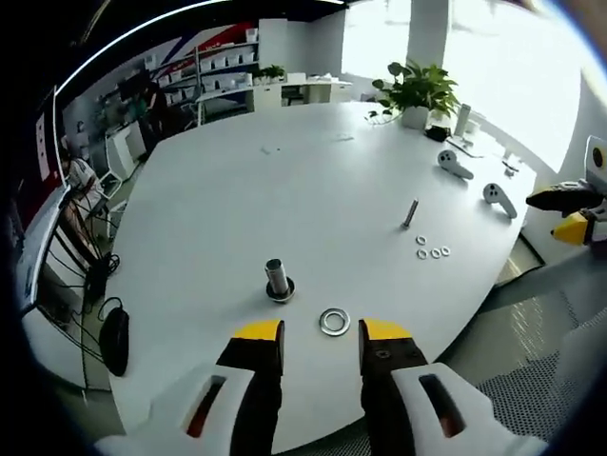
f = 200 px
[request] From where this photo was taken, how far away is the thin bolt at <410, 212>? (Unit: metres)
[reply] 0.295
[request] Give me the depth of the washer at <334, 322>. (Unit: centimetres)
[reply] 21.6
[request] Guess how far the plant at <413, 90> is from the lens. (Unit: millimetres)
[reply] 621
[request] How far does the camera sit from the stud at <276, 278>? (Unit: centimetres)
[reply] 20.3
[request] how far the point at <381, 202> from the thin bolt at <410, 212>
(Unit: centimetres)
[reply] 8.1
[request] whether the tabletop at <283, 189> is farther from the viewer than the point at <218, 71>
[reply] No
